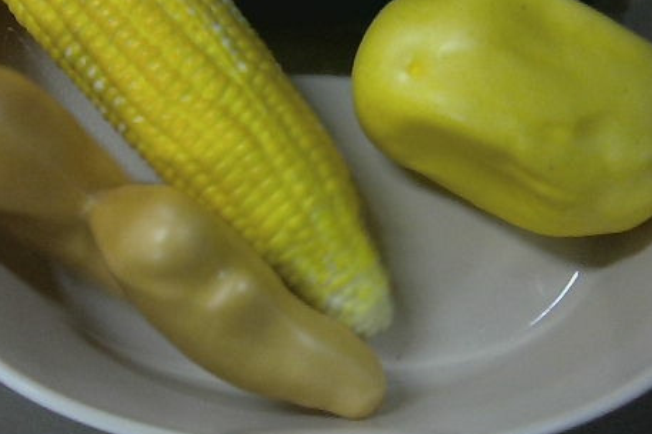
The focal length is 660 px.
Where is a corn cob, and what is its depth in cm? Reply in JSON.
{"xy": [130, 17], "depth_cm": 17.3}
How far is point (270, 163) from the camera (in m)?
0.17
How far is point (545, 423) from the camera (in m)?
0.15
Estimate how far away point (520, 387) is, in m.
0.17
